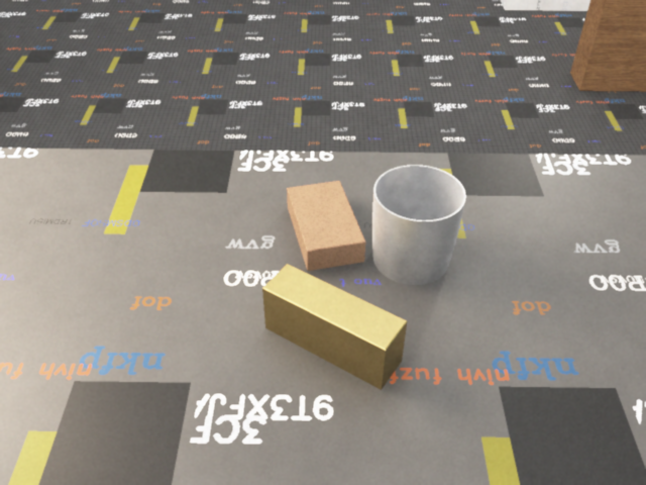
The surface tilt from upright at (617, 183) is 90 degrees.
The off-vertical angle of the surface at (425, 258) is 3 degrees.
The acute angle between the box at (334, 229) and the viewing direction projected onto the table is 14 degrees.
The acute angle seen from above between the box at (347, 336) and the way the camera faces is 57 degrees.
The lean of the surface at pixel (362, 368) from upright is 0 degrees.
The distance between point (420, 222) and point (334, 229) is 108 millimeters.
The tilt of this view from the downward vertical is 48 degrees.
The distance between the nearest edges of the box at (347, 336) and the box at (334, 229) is 48 millimeters.
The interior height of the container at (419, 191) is 84 millimeters.
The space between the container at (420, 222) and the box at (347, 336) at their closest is 80 millimeters.
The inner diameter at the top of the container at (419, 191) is 84 millimeters.
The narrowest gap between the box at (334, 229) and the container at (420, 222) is 8 millimeters.
